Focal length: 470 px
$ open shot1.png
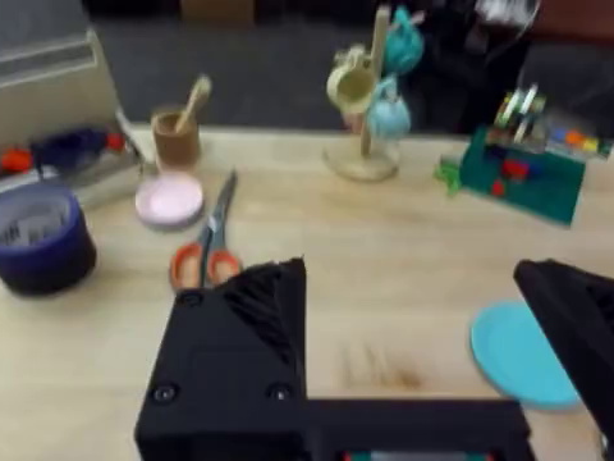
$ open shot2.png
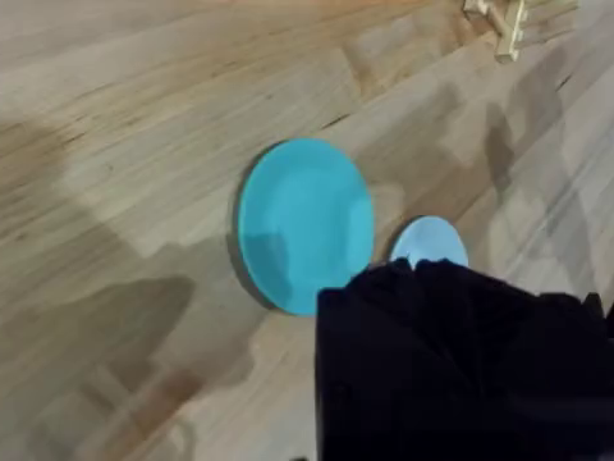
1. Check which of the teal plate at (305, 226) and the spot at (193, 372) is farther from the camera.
The teal plate at (305, 226)
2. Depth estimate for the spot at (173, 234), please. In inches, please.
9.9 inches
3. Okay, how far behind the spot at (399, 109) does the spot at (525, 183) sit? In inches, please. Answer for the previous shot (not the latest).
3.3 inches
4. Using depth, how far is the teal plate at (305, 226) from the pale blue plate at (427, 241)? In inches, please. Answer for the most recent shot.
5.2 inches
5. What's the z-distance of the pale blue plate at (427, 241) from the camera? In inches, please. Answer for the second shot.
15.4 inches
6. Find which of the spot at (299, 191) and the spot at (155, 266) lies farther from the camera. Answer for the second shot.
The spot at (299, 191)
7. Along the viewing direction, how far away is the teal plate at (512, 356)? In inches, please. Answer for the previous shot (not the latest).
18.0 inches
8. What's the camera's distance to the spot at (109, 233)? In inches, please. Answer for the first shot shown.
21.3 inches
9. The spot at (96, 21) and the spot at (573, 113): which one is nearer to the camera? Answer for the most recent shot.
The spot at (96, 21)
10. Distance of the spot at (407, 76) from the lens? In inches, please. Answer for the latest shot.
15.1 inches
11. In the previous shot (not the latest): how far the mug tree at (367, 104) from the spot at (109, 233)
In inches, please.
13.4 inches
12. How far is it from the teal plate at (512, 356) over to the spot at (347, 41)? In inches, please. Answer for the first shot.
111.7 inches
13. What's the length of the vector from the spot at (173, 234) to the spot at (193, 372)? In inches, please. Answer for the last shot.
3.0 inches
